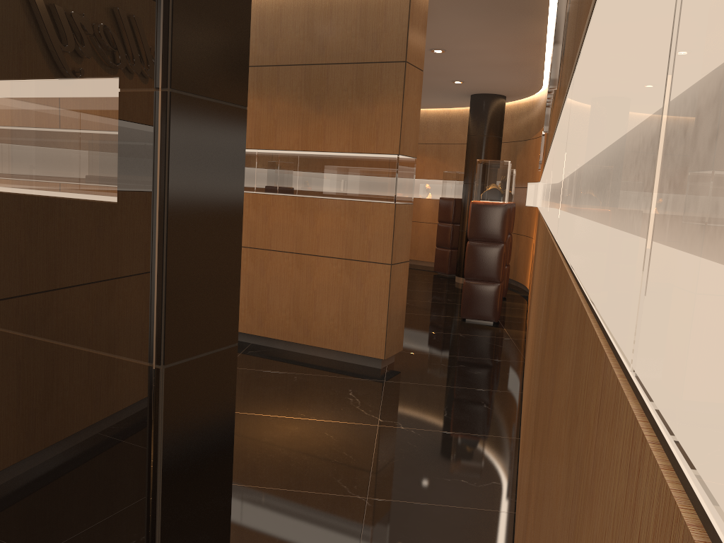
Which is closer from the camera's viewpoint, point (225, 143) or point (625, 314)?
point (625, 314)

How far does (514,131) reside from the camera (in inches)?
453

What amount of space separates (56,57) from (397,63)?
3943 millimetres

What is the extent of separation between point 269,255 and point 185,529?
12.4ft

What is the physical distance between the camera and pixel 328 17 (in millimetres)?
5362

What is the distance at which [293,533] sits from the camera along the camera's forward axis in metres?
2.81

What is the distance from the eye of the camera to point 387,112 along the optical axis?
520 centimetres

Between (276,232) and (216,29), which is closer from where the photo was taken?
(216,29)

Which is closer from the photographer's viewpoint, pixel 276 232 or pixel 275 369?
pixel 275 369

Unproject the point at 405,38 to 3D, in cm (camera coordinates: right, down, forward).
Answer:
(35, -189, 508)

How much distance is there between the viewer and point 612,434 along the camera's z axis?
0.36m

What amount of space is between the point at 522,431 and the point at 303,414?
1540 millimetres

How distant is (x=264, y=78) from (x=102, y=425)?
4.47 m

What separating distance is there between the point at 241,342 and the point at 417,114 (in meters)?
2.71

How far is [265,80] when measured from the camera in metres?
5.69

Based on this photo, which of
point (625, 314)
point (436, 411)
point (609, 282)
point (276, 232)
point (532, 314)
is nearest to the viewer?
point (625, 314)

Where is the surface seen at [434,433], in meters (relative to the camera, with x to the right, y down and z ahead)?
(0.47, 1.06, 4.10)

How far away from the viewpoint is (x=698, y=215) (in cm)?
24

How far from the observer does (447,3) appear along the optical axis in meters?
5.84

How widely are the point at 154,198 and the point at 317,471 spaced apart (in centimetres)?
203

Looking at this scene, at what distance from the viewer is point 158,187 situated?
1.96 m

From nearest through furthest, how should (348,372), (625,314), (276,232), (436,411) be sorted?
(625,314)
(436,411)
(348,372)
(276,232)

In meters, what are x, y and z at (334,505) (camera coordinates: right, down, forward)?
(-0.14, 1.15, 3.08)
